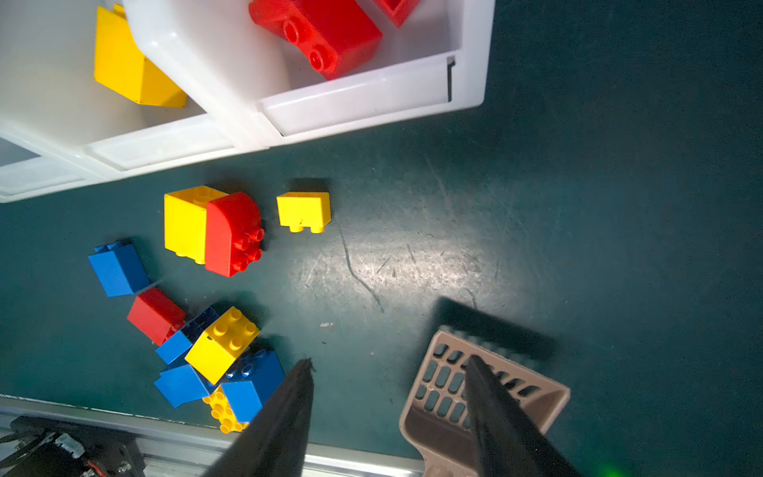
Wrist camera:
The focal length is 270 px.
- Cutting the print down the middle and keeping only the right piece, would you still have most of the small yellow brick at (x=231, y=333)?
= no
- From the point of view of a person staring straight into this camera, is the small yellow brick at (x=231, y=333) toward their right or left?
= right
